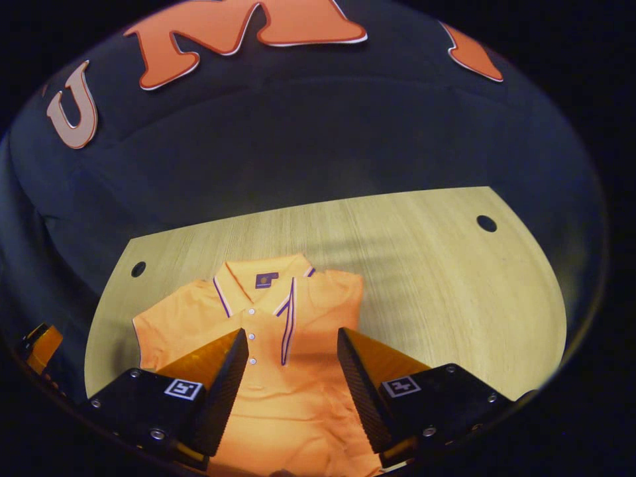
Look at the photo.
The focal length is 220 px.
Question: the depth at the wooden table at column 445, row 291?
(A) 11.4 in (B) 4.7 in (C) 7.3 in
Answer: (A) 11.4 in

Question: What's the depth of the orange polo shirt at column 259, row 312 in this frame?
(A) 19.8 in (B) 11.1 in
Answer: (B) 11.1 in

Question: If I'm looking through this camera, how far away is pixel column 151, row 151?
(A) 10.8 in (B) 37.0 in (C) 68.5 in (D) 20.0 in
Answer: (A) 10.8 in

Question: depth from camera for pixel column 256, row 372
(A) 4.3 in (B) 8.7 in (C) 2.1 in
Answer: (B) 8.7 in

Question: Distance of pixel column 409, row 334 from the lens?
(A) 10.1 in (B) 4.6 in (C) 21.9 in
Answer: (A) 10.1 in

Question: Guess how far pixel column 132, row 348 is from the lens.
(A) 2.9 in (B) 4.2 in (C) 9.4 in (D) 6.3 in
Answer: (C) 9.4 in

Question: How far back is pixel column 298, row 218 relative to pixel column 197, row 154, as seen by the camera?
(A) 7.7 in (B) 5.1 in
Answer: (B) 5.1 in

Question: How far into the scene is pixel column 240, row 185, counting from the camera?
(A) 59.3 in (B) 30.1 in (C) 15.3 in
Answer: (C) 15.3 in

